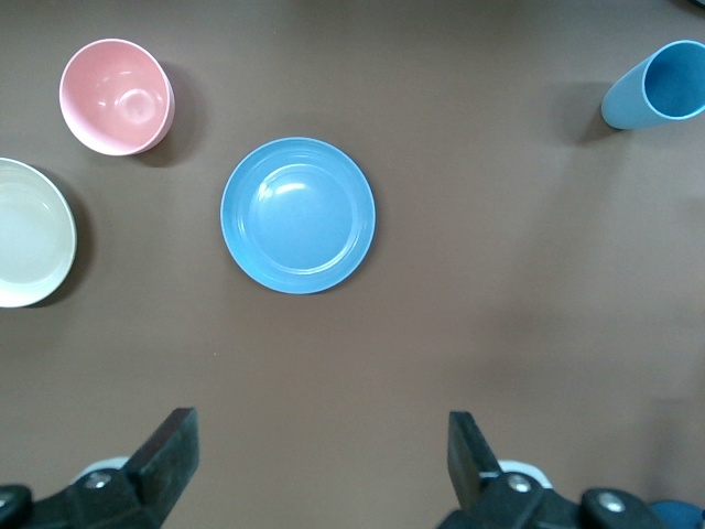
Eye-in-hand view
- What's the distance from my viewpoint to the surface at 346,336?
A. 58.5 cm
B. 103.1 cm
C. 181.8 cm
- A
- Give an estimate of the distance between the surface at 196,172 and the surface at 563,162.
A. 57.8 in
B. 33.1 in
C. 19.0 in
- C
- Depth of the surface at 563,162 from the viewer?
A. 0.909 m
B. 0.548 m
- B
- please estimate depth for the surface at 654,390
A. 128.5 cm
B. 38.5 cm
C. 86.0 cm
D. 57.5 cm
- D
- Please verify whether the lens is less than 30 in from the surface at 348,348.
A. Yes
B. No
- A
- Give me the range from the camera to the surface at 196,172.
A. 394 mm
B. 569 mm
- B
